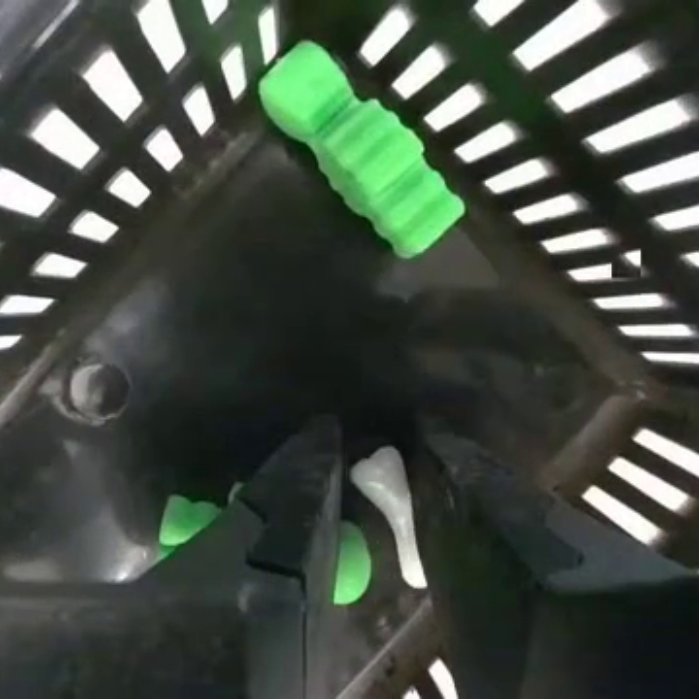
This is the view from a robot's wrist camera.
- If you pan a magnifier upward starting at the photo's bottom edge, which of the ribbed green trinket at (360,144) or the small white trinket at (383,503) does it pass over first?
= the small white trinket
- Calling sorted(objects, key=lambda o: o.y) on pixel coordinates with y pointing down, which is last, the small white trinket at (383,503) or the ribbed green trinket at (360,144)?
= the small white trinket
